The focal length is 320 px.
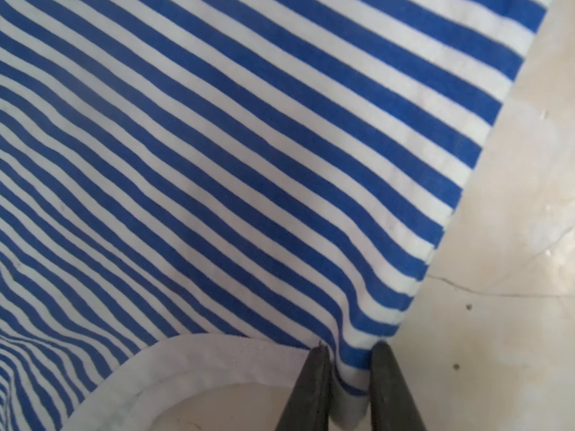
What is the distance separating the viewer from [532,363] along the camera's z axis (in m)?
0.08

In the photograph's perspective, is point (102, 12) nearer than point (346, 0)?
No

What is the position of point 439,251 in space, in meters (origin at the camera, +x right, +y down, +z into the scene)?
(0.041, 0.009, 0.082)

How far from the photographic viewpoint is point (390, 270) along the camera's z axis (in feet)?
0.27

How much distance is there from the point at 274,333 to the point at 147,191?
6.2cm

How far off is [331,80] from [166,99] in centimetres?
5.5

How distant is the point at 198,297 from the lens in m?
0.12

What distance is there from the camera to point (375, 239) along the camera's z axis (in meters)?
0.08

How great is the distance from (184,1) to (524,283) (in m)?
0.12

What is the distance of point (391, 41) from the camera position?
0.07 meters

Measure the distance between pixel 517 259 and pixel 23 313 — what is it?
199 mm

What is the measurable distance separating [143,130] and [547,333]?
0.430ft

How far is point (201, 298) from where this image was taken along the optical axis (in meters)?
0.12

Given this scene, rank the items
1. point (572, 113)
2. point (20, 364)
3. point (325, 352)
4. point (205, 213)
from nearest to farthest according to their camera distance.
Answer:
point (572, 113)
point (325, 352)
point (205, 213)
point (20, 364)

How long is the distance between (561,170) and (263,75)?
0.258 feet

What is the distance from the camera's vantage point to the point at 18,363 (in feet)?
0.60

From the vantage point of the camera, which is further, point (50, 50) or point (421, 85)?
point (50, 50)

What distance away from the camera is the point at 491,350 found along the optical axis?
0.08 meters

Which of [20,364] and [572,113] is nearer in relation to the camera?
[572,113]

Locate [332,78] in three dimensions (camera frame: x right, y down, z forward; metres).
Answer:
(0.012, -0.033, 0.080)

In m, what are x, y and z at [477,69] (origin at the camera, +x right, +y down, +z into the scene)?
(0.043, -0.031, 0.064)

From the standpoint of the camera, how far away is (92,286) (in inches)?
5.77

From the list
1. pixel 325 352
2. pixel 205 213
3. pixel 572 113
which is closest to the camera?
pixel 572 113
